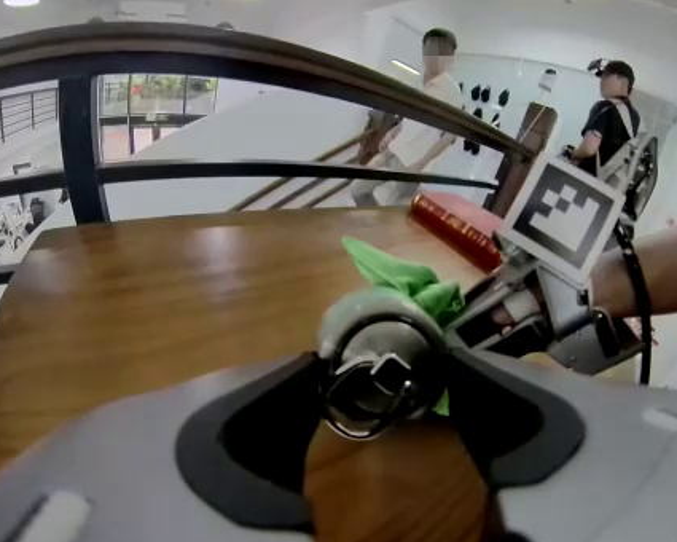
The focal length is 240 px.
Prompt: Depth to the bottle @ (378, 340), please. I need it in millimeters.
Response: 113mm or so.

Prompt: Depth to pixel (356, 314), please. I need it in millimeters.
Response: I'd say 115mm.

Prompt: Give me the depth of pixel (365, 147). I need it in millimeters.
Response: Roughly 2066mm.

